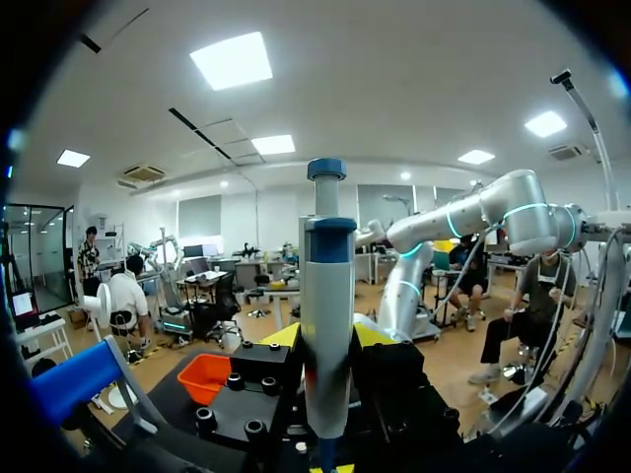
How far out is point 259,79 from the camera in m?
1.32

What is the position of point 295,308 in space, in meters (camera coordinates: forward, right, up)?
(2.580, -0.383, -0.795)

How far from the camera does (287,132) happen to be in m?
2.55

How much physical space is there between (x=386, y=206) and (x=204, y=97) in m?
4.81

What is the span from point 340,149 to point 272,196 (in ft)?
8.08

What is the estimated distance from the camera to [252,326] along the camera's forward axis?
2.63 metres

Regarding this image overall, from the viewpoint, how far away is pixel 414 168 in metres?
3.84

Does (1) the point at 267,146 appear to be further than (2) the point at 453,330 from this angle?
Yes

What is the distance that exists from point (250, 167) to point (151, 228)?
3.41 meters

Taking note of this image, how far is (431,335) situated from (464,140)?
9.556ft

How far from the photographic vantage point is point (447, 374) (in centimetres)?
131.5

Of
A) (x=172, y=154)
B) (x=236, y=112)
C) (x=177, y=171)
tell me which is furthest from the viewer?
(x=177, y=171)

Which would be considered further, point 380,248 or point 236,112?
point 380,248

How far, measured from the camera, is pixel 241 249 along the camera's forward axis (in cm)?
507.0

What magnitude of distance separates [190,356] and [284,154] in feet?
11.13

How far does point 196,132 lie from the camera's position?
6.654 feet

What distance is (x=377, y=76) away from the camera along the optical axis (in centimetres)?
141.8

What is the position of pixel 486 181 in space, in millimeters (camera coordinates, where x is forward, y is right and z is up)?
(3784, 3902, 1576)

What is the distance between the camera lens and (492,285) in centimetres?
350.0

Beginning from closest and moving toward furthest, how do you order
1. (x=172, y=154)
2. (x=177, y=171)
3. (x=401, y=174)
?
(x=172, y=154)
(x=177, y=171)
(x=401, y=174)

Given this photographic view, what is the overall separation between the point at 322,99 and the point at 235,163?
7.420 ft

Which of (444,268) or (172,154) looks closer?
(444,268)

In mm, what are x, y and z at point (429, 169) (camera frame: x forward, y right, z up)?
(3879, 2226, 1646)
